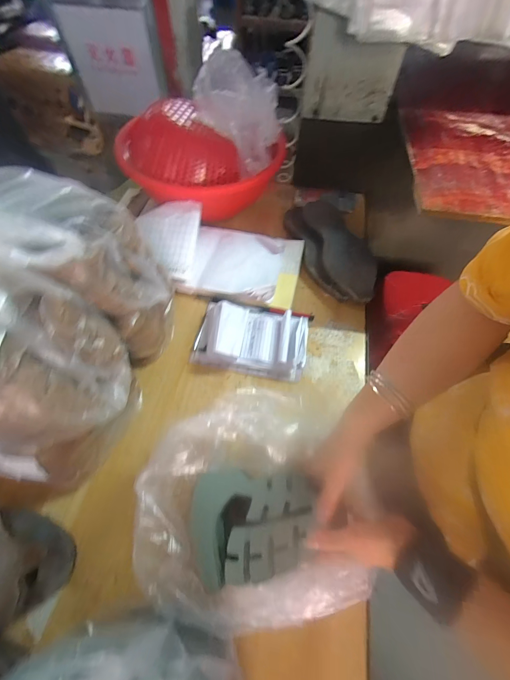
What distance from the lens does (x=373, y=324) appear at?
0.883 meters

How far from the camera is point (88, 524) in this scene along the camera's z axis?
16.34 inches

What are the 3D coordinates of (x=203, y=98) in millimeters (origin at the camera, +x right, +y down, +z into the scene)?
(-115, -544, 634)

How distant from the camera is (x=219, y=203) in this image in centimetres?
65.4

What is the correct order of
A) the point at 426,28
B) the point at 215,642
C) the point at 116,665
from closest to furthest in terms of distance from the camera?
the point at 116,665, the point at 215,642, the point at 426,28

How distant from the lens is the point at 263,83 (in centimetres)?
70.2

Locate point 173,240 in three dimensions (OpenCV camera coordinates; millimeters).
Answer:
(-179, -218, 621)

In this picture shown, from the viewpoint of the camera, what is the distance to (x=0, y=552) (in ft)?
1.148

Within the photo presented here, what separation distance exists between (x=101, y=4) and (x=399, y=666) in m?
2.952

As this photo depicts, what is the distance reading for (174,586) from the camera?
31.0 centimetres

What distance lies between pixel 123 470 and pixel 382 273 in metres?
1.059

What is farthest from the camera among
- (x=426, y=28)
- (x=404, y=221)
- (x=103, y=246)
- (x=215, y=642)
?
(x=404, y=221)

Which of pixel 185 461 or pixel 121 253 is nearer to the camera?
pixel 185 461

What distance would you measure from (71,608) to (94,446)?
195 millimetres

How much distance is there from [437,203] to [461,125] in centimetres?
31.9

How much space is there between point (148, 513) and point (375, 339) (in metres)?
0.762

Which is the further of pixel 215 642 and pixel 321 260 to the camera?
pixel 321 260

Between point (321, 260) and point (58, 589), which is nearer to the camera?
point (58, 589)

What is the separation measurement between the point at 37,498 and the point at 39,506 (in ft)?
0.039

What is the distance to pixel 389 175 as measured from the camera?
0.785m

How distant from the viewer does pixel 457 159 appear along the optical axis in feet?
1.749

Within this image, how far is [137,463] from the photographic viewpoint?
45.2 centimetres

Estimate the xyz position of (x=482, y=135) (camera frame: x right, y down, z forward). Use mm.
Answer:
(470, -422, 584)
